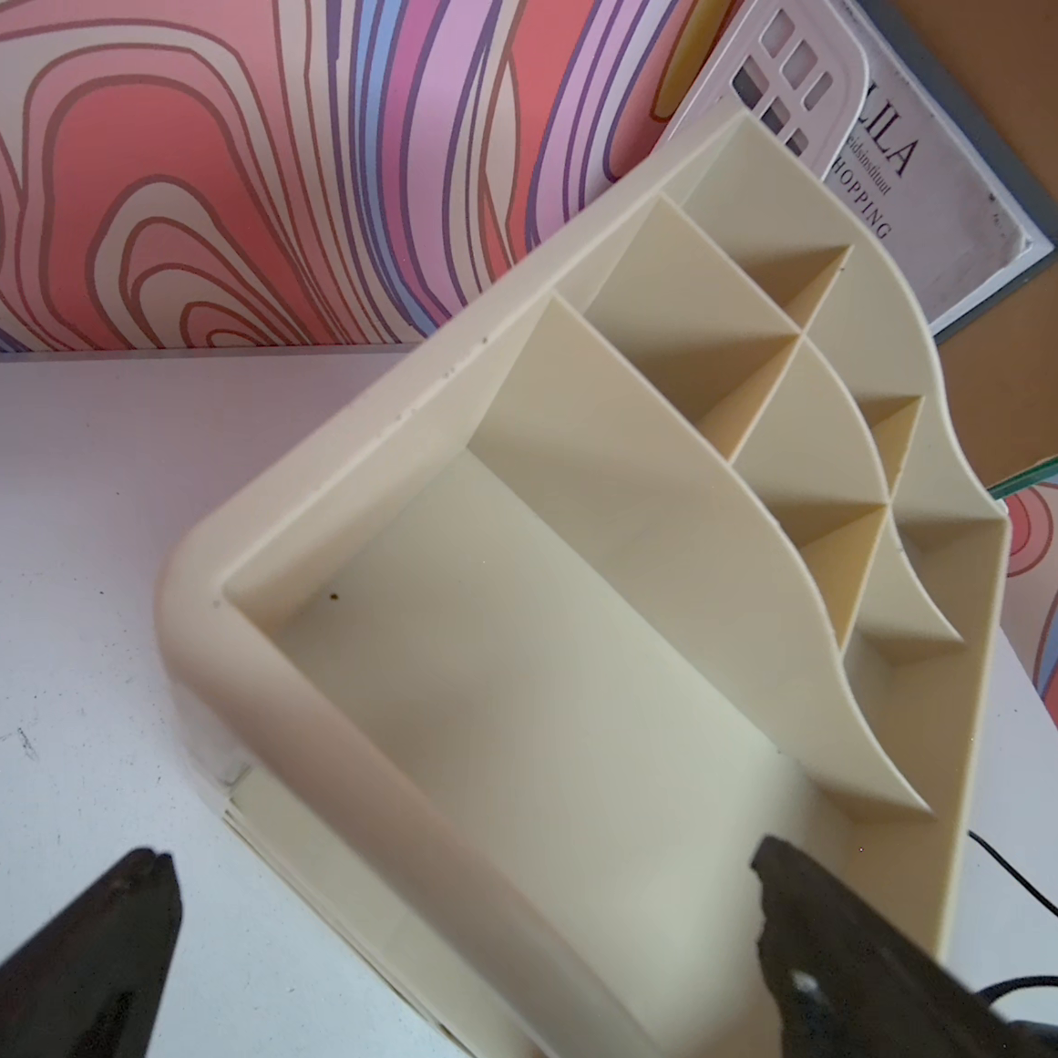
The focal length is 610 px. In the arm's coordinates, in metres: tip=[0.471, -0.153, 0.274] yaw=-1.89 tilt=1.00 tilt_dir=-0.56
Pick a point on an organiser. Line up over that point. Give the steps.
Organiser: pixel (580, 628)
Going straight down, the gripper lands at: (281, 884)
Offset right in the picture ~ 0.048 m
Offset up in the picture ~ 0.057 m
Picture right, in the arm's axes = (cos(yaw), sin(yaw)) = (cos(-1.89), sin(-1.89)) = (-0.314, -0.949)
Picture up, in the arm's axes = (-sin(yaw), cos(yaw)) = (0.949, -0.314)
Move = offset right * picture right + offset up * picture up = 0.048 * (-0.314, -0.949) + 0.057 * (0.949, -0.314) = (0.039, -0.063) m
Goal = tip + move = (0.471, -0.153) + (0.039, -0.063) = (0.510, -0.216) m
Distance to move = sqrt(0.039**2 + (-0.063)**2) = 0.074 m
Lined up before the move (within 0.02 m)? 0.074 >= 0.02, so no
